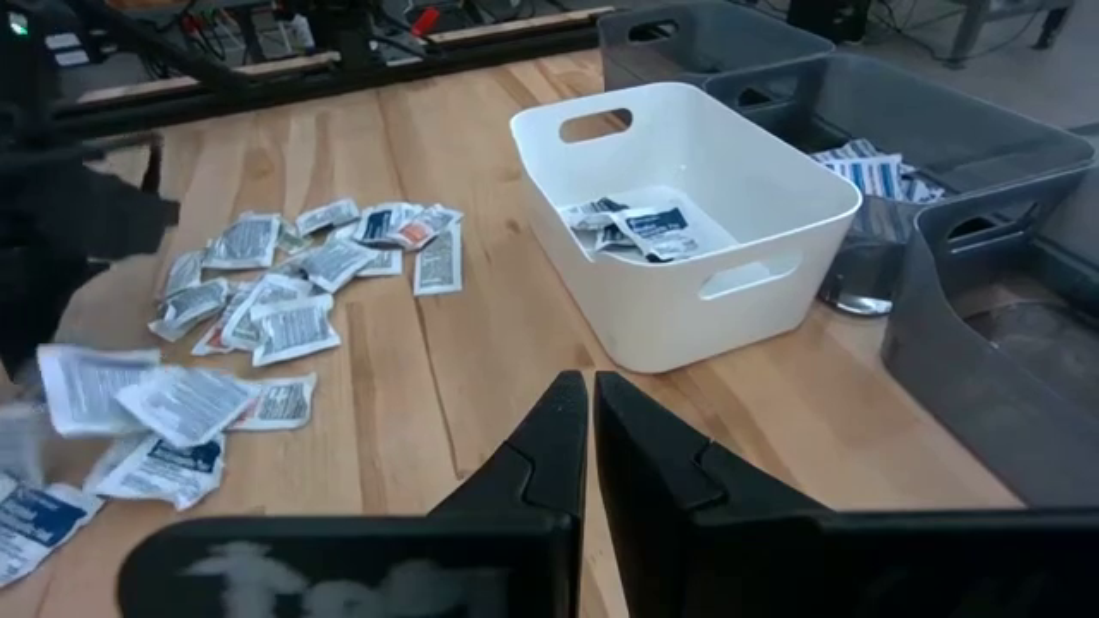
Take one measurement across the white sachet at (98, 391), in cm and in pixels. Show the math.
True size ≈ 4.2 cm
Endpoints: (98, 352), (98, 435)
Apparent size = 435 − 352 = 83 px
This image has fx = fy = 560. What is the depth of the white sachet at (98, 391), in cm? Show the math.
Distance from the camera = focal length × true size / apparent size = 560 × 4.2 / 83 = 28.3 cm
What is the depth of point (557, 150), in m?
0.403
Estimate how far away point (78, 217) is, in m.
0.285
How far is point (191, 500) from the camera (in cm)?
25.9
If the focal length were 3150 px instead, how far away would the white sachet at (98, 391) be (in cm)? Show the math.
Distance from the camera = focal length × true size / apparent size = 3150 × 4.2 / 83 = 159.4 cm
